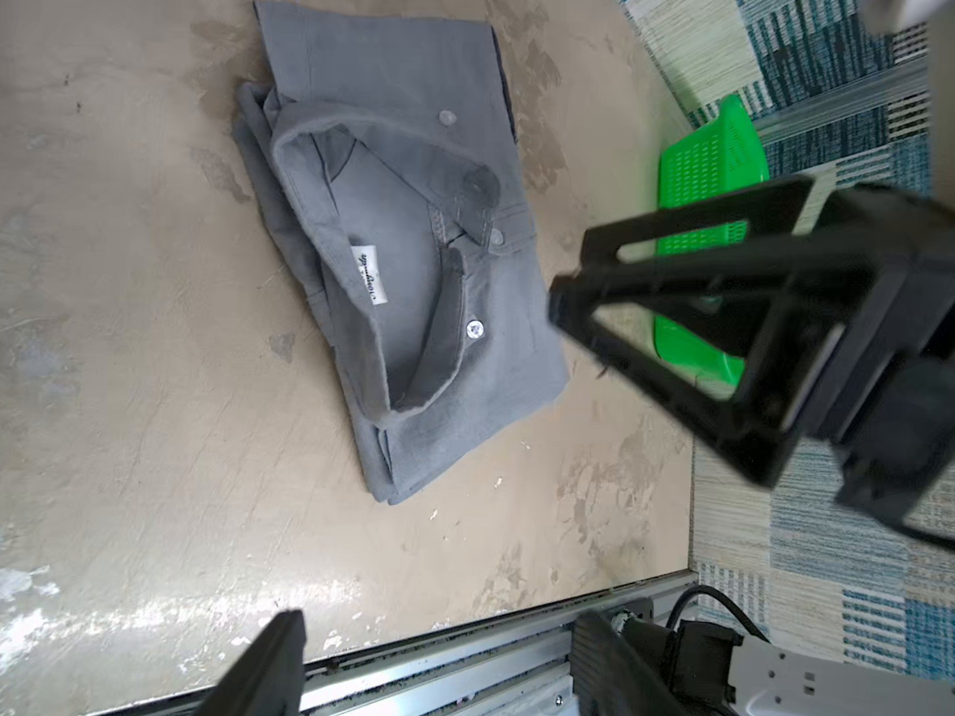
Operator: From the fingertips, how would one move along the gripper's axes to arrive at the gray cloth @ (377, 146)? No need to be exact. Write numbers in words.
Robot: left three centimetres / up nine centimetres / forward twenty-three centimetres
Operator: From the fingertips, how would one move along the gripper's axes to arrive at the small white label @ (364, 254)? No need to be exact. Write numbers in words.
Robot: left four centimetres / up three centimetres / forward twenty centimetres
